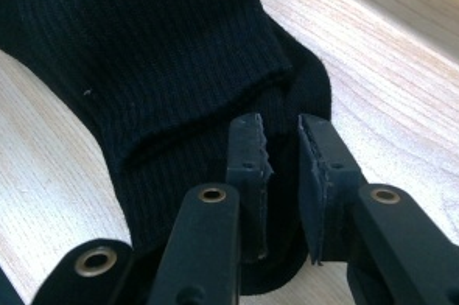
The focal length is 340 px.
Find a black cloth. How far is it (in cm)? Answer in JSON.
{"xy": [126, 14], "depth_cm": 10.3}
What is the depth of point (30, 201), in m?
0.144
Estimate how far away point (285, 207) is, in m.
0.098
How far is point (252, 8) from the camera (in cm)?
11.3
